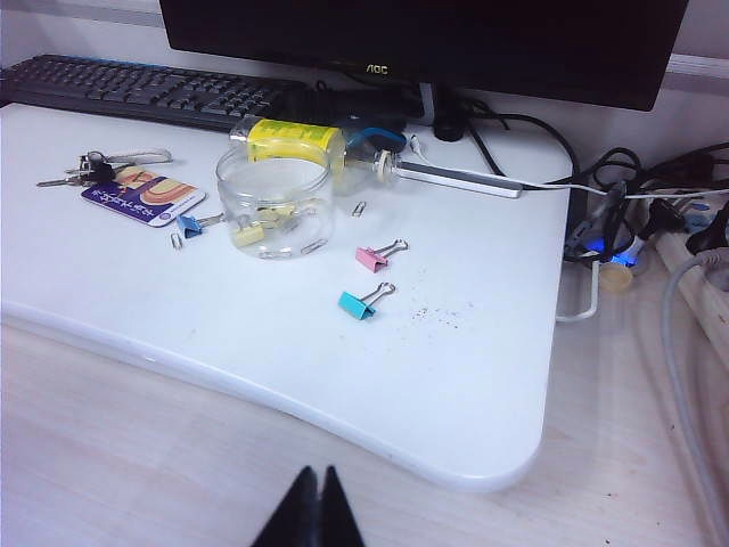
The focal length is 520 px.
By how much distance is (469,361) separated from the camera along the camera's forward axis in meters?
0.367

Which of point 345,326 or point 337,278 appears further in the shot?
point 337,278

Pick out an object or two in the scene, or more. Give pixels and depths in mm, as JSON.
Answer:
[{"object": "purple card", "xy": [140, 195], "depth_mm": 522}]

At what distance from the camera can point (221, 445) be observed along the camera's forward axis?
38.3cm

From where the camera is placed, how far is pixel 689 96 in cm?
56.1

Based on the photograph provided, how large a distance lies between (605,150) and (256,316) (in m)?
0.469

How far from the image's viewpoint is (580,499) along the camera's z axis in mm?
352

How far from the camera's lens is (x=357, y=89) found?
65.4cm

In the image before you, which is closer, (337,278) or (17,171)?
(337,278)

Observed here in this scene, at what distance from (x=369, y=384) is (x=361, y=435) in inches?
1.46

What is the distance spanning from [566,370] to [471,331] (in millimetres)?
107

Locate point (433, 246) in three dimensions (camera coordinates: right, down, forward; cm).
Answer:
(5.7, -2.3, 46.9)

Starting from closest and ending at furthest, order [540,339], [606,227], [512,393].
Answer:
[512,393]
[540,339]
[606,227]

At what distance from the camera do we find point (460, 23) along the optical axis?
49.2 cm

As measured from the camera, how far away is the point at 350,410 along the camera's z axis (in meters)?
0.337

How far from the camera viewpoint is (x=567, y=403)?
0.411 m

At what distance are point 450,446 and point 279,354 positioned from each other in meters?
0.135

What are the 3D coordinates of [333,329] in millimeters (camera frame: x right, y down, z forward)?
(-29, 44, 390)
